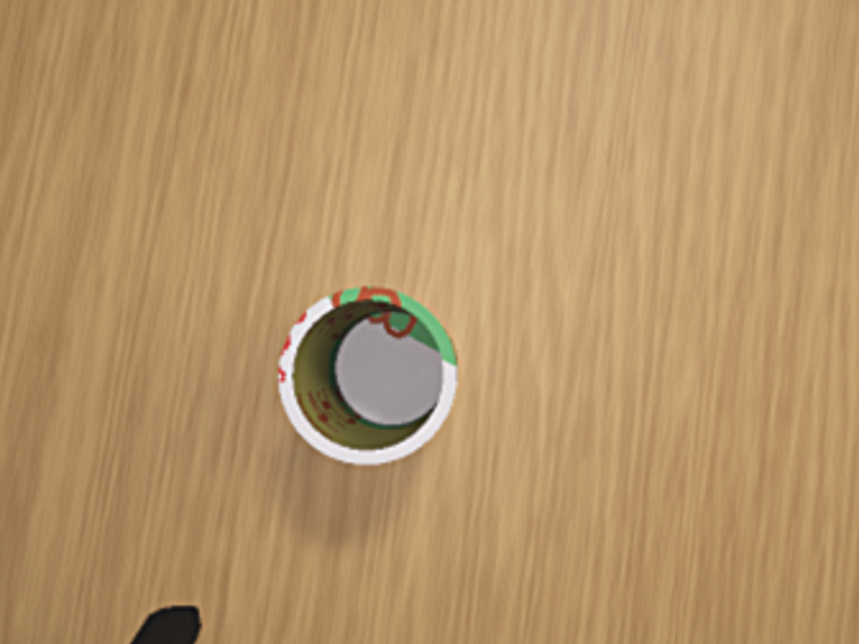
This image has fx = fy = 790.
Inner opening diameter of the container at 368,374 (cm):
3
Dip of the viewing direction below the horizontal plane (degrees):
87
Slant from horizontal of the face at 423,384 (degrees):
0
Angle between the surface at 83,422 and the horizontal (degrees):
0
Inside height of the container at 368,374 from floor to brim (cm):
5
